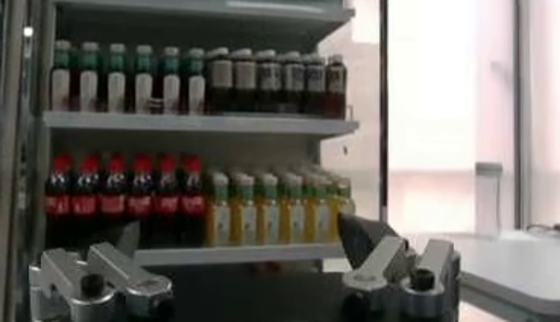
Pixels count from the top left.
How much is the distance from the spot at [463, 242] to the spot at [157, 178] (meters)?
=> The straight-line distance between the spot at [463, 242] and the spot at [157, 178] is 0.78 meters.
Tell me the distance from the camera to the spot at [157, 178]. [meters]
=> The camera sees the spot at [157, 178] at a depth of 1.35 meters.
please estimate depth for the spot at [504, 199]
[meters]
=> The spot at [504, 199] lies at roughly 2.36 meters from the camera.
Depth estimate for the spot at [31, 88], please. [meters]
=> The spot at [31, 88] sits 1.17 meters from the camera.
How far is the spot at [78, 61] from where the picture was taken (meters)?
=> Along the camera's viewing axis, the spot at [78, 61] is 1.28 meters out.
